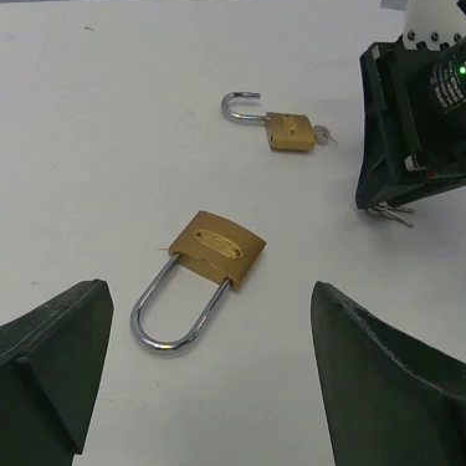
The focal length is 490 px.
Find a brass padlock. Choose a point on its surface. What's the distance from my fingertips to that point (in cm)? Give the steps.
Where the fingertips would meet: at (209, 288), depth ≈ 15.0 cm
Brass padlock: at (214, 246), depth ≈ 34.2 cm
Forward = object depth − fingertip depth = 34.2 − 15.0 = 19.2 cm
Right of the fingertips ≈ -0.2 cm
Down from the fingertips ≈ -0.9 cm
Straight-line distance = √(forward² + right² + down²) = √(19.2² + (-0.2)² + (-0.9)²) = 19.2 cm
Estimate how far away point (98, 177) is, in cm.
39.3
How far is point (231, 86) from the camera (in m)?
0.509
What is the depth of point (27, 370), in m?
0.089
